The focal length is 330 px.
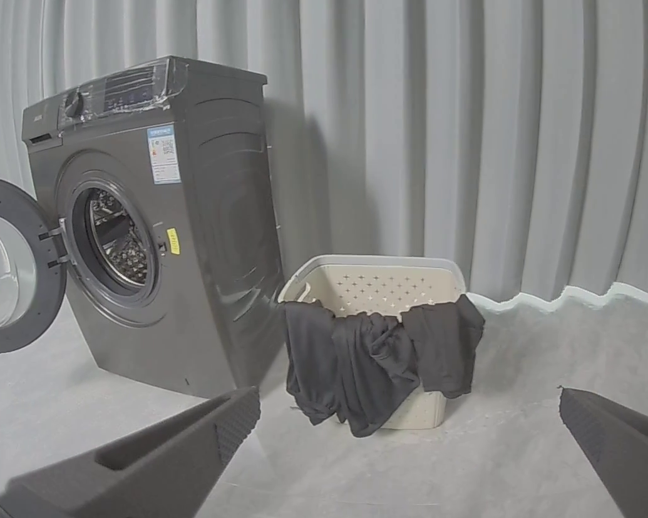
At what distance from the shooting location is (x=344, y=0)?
2.784ft

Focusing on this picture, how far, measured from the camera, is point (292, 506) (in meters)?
0.60

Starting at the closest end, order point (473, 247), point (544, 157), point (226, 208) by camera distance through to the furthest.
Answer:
point (226, 208), point (544, 157), point (473, 247)

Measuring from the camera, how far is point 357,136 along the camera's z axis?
3.450 ft

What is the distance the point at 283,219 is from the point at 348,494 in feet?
2.82

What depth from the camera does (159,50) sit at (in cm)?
105.8

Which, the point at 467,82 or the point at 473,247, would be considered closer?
the point at 467,82

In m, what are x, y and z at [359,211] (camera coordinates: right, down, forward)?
(0.123, -0.171, 1.151)

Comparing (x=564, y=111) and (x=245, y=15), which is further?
(x=245, y=15)

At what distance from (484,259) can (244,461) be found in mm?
986

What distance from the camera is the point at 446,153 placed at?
3.141 feet

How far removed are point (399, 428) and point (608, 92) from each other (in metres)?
1.25

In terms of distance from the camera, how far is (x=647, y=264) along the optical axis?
2.933ft

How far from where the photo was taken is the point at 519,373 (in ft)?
2.65

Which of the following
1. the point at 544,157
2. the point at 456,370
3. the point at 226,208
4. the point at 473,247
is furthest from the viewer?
the point at 473,247

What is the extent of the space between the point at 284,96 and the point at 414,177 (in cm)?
51.7

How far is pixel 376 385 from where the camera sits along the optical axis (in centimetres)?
61.5

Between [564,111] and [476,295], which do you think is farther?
[476,295]

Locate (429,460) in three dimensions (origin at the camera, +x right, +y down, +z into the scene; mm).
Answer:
(213, 457, 640)

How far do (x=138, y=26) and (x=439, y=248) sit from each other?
1451 millimetres

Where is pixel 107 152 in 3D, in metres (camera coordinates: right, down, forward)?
(-0.486, -0.217, 0.649)

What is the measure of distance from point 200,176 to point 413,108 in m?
0.67

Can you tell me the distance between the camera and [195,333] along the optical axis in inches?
30.71
